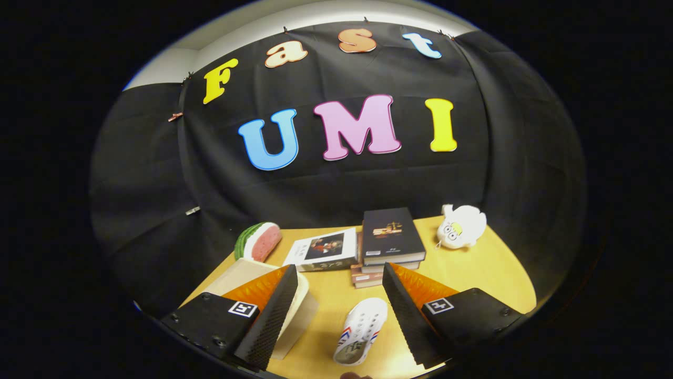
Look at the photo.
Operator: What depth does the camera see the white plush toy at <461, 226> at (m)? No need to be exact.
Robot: 0.48m
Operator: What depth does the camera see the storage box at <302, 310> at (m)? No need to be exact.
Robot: 0.30m
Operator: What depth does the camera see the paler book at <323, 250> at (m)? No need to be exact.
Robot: 0.56m
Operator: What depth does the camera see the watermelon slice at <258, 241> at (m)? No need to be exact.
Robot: 0.61m
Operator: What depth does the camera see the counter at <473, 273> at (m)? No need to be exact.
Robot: 0.35m
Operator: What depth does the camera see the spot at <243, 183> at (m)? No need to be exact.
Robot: 0.89m
